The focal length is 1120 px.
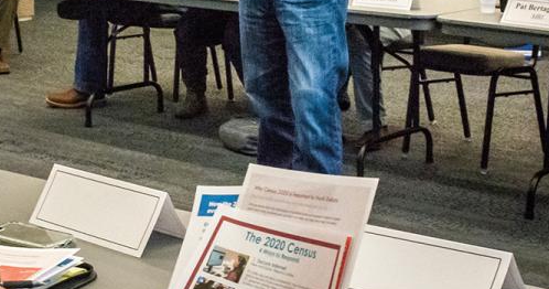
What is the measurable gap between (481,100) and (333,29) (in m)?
2.18

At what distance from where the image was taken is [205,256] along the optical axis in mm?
1108

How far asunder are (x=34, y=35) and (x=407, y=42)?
133 inches

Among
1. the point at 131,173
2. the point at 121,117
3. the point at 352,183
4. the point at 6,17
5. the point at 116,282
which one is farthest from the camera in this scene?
the point at 6,17

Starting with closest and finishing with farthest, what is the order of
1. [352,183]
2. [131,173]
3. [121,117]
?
[352,183] → [131,173] → [121,117]

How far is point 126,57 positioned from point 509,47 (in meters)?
2.48

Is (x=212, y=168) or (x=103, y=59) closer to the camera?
(x=212, y=168)

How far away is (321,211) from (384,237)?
417 mm

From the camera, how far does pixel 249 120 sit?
454 cm

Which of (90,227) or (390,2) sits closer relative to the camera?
(90,227)

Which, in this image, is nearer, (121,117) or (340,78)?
(340,78)

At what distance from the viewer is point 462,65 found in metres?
4.14

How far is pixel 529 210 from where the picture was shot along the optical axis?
367 cm

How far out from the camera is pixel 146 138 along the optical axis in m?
4.67

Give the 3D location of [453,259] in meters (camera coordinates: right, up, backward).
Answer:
(0.22, -0.14, -1.41)

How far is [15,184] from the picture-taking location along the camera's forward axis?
184 centimetres

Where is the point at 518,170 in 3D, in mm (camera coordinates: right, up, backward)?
(905, -95, -4208)

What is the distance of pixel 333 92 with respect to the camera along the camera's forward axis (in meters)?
3.42

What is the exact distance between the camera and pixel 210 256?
1105 millimetres

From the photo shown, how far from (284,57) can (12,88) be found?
257 centimetres

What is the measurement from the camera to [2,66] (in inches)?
237

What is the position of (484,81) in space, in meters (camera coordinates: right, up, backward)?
(1.09, 0.33, -5.86)

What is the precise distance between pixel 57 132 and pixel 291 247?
12.6 ft
